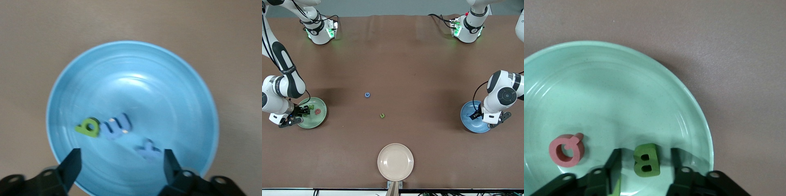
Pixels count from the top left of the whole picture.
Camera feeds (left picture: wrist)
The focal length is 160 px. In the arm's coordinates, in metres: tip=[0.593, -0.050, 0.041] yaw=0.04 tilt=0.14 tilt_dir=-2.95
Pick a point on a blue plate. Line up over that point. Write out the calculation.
Blue plate: at (172, 86)
Going straight down, the gripper lands at: (129, 143)
Gap right in the picture ≈ 0.054 m
Gap up in the picture ≈ 0.074 m
Picture right, in the arm's axes = (cos(yaw), sin(yaw)) = (cos(0.04), sin(0.04)) = (0.999, 0.040)
Picture up, in the arm's axes = (-sin(yaw), cos(yaw)) = (-0.040, 0.999)
Move = gap right * picture right + gap up * picture up = 0.054 * (0.999, 0.040) + 0.074 * (-0.040, 0.999) = (0.051, 0.076) m
Target = tip + move = (0.593, -0.050) + (0.051, 0.076) = (0.644, 0.026) m
Length of the move = sqrt(0.051^2 + 0.076^2) = 0.092 m
Lined up before moving (within 0.02 m)? 0.092 >= 0.02, so no
